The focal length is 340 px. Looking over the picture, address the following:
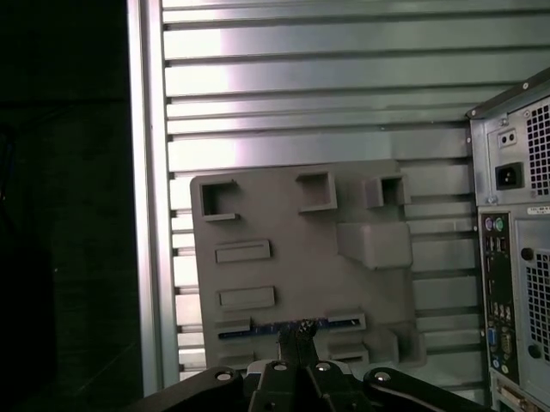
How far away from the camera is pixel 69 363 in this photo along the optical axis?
44.56 inches

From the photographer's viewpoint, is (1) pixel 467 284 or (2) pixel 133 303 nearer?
(1) pixel 467 284

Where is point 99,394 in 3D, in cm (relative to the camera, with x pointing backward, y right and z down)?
(-113.2, -59.2, 62.3)

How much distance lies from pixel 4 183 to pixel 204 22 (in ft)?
3.52

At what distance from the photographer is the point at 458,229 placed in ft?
1.17

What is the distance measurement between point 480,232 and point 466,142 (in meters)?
0.10

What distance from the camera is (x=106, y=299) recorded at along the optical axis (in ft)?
3.75

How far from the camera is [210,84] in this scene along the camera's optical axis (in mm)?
355

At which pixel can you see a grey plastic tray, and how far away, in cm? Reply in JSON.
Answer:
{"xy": [301, 241], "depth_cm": 34.5}

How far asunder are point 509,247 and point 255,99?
281 mm

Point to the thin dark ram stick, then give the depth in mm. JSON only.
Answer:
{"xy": [265, 329], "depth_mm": 338}

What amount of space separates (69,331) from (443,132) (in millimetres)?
1270

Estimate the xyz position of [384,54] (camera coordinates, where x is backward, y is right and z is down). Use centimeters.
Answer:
(-36.0, 11.7, -16.6)

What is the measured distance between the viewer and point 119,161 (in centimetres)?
116.0

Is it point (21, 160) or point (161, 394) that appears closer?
point (161, 394)

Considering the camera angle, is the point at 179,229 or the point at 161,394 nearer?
the point at 161,394

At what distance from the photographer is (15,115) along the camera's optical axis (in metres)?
1.14

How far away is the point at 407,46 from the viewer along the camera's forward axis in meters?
0.36

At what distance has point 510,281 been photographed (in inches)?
11.93
